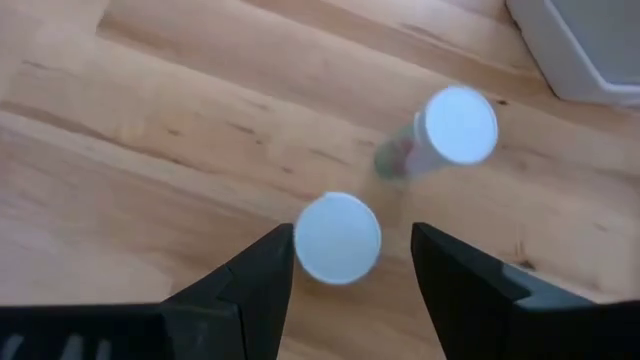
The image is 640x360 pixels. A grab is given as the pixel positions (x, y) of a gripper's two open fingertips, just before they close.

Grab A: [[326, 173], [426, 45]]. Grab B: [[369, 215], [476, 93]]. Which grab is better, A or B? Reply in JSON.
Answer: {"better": "B", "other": "slips"}

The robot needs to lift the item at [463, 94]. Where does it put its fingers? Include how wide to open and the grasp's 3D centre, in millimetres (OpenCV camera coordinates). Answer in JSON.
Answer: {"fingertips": [[393, 97], [451, 197]], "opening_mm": 48, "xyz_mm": [40, -14, 136]}

